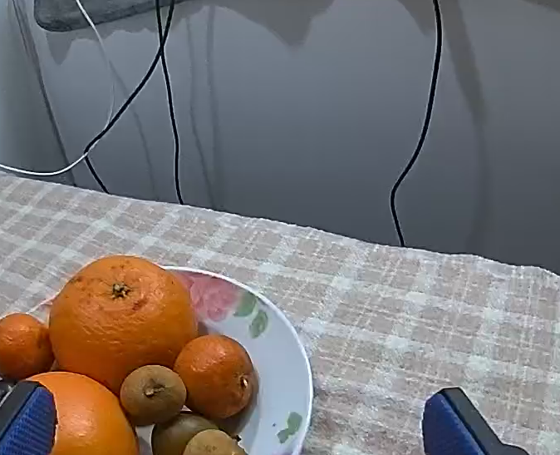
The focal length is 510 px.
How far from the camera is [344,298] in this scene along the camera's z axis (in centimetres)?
30.8

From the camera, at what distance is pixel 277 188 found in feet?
1.82

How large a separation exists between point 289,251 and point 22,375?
0.19 metres

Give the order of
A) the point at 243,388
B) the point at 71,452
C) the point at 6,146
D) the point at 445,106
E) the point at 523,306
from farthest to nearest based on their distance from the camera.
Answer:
the point at 6,146
the point at 445,106
the point at 523,306
the point at 243,388
the point at 71,452

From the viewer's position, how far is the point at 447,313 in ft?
0.95

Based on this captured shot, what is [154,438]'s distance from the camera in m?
0.20

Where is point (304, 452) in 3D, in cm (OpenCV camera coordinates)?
(1.3, 10.5, 22.5)

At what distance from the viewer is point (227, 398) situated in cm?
21.8

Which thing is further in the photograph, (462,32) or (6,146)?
(6,146)

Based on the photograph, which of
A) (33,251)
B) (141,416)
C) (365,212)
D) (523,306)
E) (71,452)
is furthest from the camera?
(365,212)

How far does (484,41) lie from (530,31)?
40 mm

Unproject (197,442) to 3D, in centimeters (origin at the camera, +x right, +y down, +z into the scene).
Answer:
(-3.2, 8.5, 18.9)

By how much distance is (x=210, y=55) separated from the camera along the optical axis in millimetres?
493

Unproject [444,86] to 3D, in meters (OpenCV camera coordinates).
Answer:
(0.143, -0.122, 0.415)

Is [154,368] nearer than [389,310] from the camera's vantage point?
Yes

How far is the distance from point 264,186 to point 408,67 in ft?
0.70

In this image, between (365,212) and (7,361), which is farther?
(365,212)

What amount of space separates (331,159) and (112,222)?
0.23 m

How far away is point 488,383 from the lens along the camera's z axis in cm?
24.6

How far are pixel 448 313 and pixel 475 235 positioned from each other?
0.713ft

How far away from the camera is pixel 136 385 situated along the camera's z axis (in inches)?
7.80

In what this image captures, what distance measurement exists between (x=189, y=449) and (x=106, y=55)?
0.48m

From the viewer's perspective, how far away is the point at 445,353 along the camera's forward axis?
0.875ft
